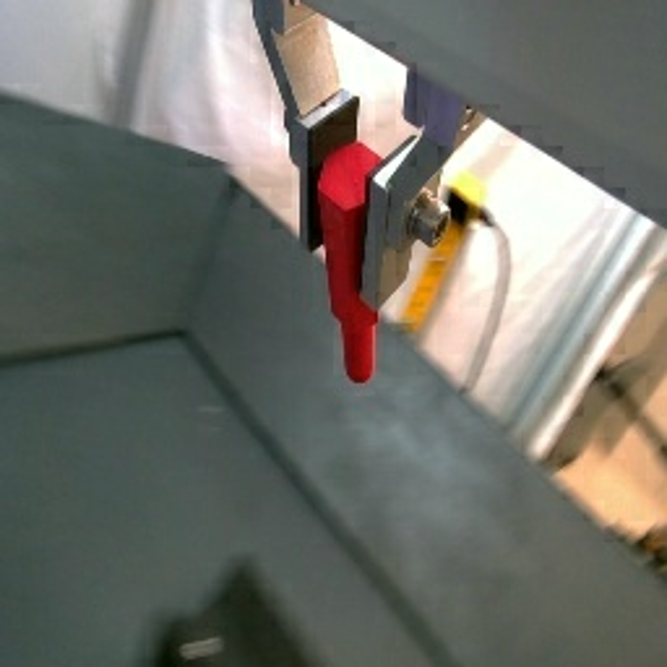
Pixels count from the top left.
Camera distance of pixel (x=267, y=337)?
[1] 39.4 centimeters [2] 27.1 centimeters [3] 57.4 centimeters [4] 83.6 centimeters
3

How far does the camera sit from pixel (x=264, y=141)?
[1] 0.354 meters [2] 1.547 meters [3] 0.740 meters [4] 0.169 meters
3

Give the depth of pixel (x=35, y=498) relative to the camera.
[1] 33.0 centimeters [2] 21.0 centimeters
1

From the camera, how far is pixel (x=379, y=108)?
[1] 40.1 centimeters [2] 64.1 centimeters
2

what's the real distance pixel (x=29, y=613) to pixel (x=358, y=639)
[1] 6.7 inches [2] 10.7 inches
2

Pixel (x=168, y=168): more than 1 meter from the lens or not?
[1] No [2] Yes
1

